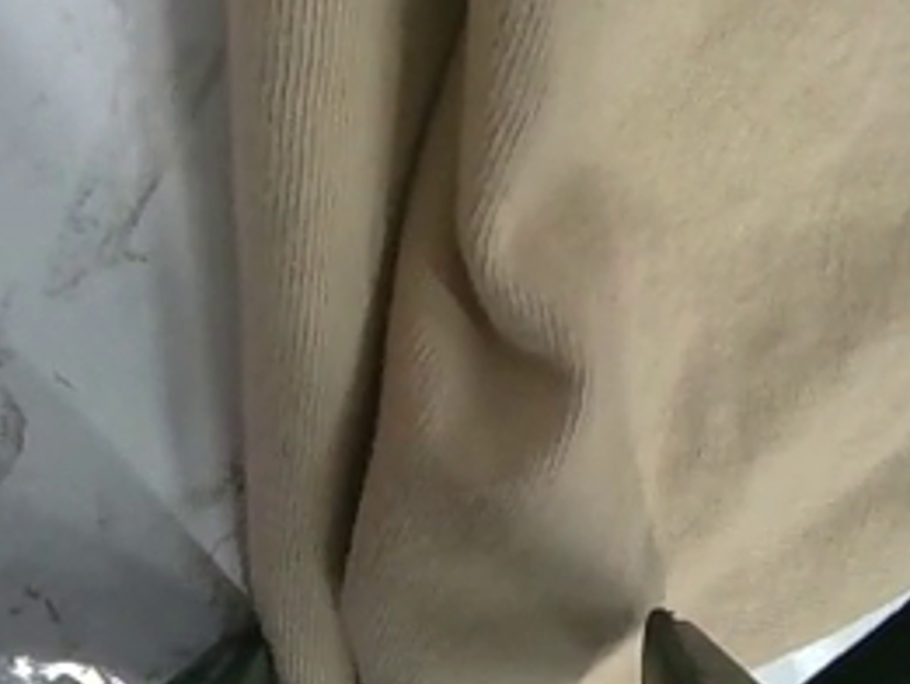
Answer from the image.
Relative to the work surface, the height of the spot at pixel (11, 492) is zero centimetres.
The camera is nine centimetres above the work surface.
